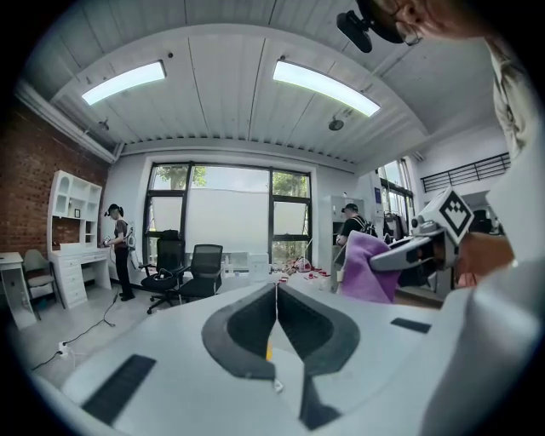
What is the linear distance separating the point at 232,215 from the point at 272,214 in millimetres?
845

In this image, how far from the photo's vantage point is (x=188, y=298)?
5.693 ft

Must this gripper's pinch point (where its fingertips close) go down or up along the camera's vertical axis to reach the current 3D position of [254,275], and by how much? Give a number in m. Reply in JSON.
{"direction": "down", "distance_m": 0.838}

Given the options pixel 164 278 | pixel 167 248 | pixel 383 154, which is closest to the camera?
pixel 164 278

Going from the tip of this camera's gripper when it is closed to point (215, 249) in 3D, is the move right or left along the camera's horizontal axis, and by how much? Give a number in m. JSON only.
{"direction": "left", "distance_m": 0.932}

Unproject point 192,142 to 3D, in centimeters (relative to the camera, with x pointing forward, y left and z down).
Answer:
(200.6, 158.9, -148.6)

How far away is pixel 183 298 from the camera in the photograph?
168.8cm

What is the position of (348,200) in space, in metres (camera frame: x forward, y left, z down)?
(2.301, -1.466, -0.370)

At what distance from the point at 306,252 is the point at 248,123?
2831 millimetres

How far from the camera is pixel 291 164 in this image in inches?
103.84

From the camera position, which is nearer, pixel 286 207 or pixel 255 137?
pixel 255 137

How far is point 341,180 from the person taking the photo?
113.70 inches

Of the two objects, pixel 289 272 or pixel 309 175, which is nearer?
pixel 289 272

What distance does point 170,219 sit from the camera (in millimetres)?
2239

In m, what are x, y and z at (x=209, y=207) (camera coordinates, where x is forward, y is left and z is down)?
(2.426, 1.304, -0.242)

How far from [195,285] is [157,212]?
6.166 ft

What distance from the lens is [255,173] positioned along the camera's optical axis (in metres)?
2.719

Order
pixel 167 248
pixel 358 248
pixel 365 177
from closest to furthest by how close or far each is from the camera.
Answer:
pixel 358 248, pixel 167 248, pixel 365 177

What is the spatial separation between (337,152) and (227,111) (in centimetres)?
236.5

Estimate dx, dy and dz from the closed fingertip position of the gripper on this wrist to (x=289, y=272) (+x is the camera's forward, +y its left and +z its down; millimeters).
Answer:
(2257, -296, 974)

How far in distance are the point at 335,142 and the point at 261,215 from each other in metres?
2.134

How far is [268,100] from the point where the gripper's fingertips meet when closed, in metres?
2.112

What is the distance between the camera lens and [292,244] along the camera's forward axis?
109.08 inches

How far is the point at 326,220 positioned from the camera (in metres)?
2.319

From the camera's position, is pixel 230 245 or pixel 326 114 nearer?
pixel 326 114

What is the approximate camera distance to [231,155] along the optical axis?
2.289 metres

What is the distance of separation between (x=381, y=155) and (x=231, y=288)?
406.1cm
